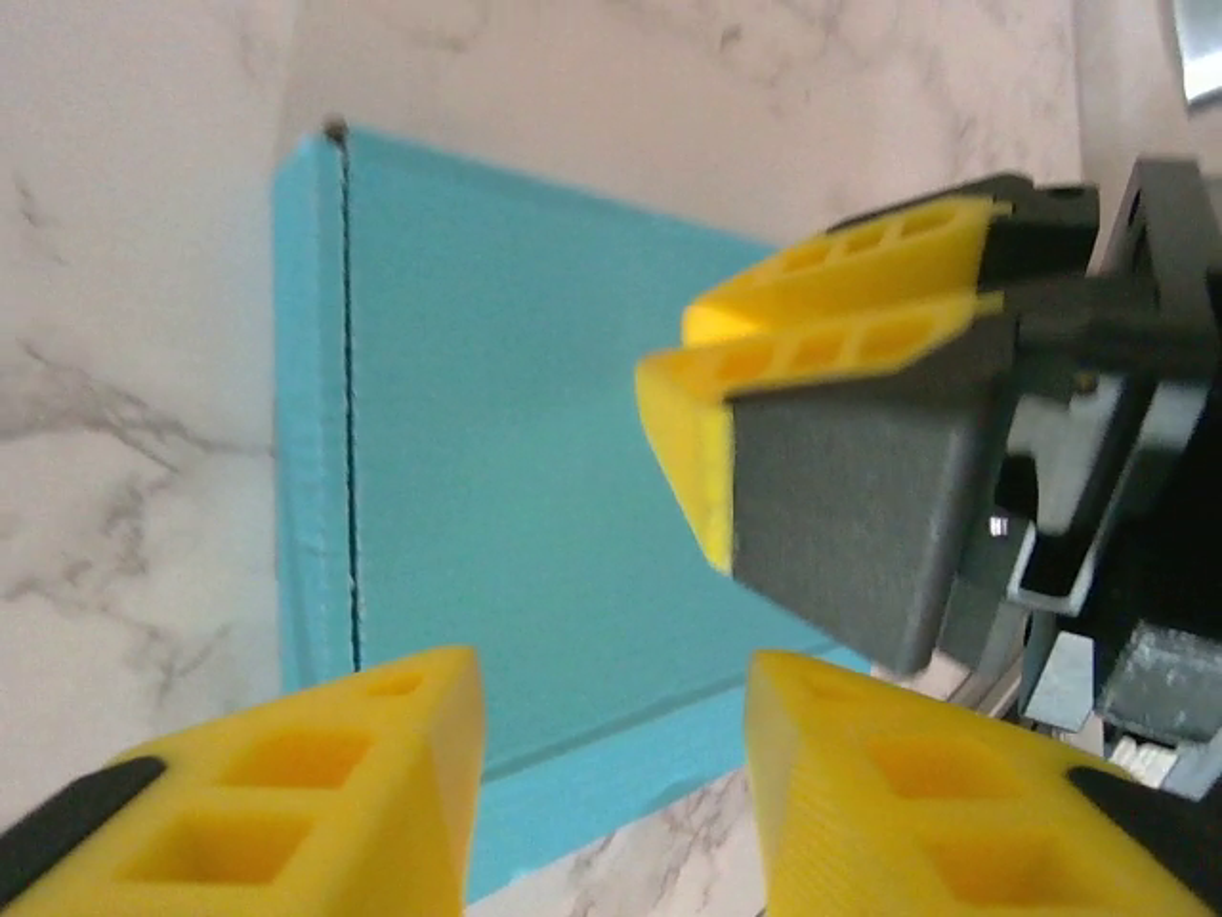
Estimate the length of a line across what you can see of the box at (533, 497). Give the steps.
Real size ~ 16.0 cm
Edges: (454, 158), (611, 829)
Apparent size = sqrt((611 - 454)**2 + (829 - 158)**2) = 689 px
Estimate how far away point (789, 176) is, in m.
0.28
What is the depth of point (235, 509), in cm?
15.0
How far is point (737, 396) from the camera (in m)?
0.11
